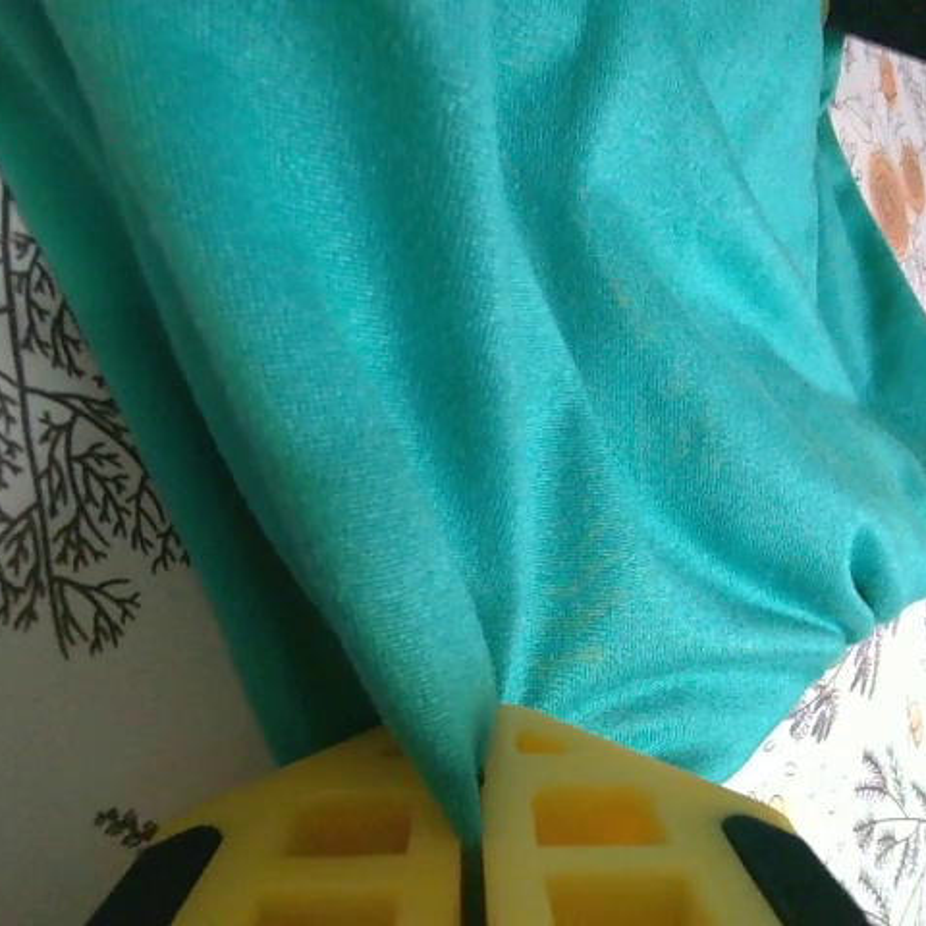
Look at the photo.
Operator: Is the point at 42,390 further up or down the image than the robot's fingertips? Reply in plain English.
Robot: The point at 42,390 is further up in the image.
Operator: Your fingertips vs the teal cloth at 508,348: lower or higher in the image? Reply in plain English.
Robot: The fingertips are lower in the image.
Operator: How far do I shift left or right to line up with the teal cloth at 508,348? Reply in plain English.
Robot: That's 0.005 meters right.
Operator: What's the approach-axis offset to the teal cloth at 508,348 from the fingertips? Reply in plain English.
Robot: About 0.020 meters, forward only.
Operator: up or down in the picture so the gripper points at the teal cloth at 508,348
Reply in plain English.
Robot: Camera frame says up.
